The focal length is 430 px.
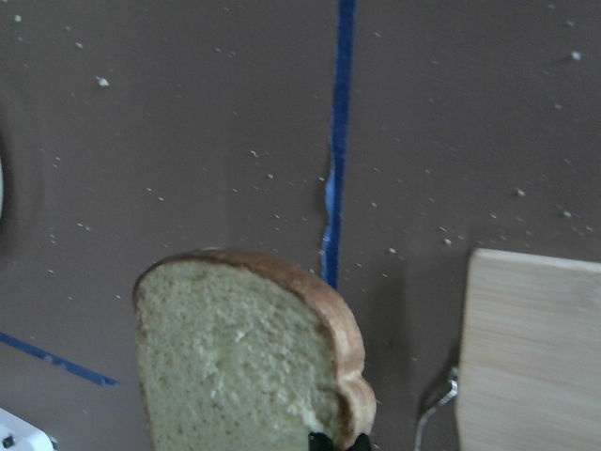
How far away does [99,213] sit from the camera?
0.341 metres

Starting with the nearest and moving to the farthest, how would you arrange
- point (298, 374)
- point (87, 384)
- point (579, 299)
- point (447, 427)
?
point (298, 374), point (579, 299), point (447, 427), point (87, 384)

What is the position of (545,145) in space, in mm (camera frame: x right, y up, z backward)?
(112, 36, -200)

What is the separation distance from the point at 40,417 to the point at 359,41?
43.8 cm

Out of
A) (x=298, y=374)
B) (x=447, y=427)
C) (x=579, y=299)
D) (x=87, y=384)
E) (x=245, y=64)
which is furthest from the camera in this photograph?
(x=87, y=384)

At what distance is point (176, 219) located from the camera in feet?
1.004

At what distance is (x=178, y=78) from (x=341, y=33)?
116mm

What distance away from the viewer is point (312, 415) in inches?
5.48

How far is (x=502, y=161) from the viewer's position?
0.209m

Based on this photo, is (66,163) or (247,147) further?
(66,163)

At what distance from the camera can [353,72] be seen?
0.236 meters

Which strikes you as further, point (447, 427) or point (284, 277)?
point (447, 427)

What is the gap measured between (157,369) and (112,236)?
19.9 centimetres

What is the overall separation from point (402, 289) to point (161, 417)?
0.443ft

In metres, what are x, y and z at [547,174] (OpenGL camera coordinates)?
(0.114, 0.023, -0.201)

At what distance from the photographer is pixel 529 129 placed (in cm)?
20.2

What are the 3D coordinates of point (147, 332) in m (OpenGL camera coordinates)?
(-0.059, -0.042, -0.167)

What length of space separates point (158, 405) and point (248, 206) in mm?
137

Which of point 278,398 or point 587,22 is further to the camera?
point 587,22

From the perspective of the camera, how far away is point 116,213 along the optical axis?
332 millimetres

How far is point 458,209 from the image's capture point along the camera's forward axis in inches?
8.67

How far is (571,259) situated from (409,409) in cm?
11.6

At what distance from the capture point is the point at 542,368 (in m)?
0.196
